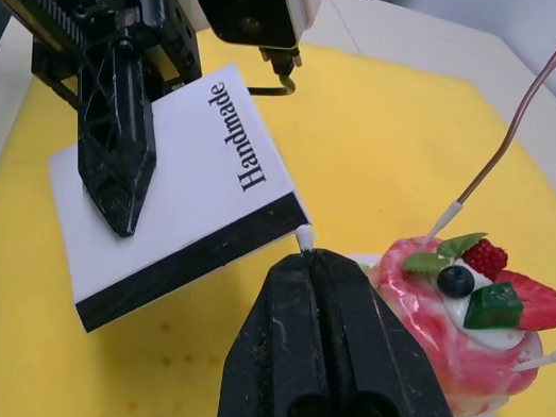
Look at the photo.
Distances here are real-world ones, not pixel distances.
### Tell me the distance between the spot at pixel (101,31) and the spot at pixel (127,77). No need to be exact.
3 centimeters.

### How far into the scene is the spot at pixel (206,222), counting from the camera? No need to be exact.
13 centimeters.

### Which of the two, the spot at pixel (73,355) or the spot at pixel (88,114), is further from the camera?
The spot at pixel (73,355).

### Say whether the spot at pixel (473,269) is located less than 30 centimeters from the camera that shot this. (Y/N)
Y.

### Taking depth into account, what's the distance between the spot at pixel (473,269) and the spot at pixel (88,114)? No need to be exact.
18 centimeters.

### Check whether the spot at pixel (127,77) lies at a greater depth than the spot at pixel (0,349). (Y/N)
N.

